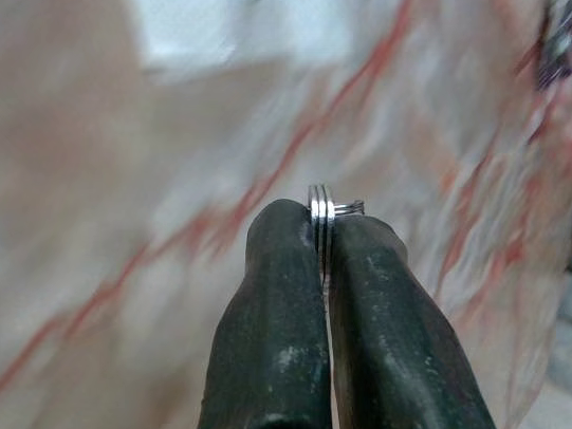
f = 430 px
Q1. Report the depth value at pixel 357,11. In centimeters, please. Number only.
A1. 20.1

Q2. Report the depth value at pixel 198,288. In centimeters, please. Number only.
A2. 18.8

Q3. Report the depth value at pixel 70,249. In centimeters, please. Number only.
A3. 14.7

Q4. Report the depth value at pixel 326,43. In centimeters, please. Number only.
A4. 19.5

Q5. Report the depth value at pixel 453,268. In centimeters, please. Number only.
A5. 35.1

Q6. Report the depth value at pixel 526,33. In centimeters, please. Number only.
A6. 32.2

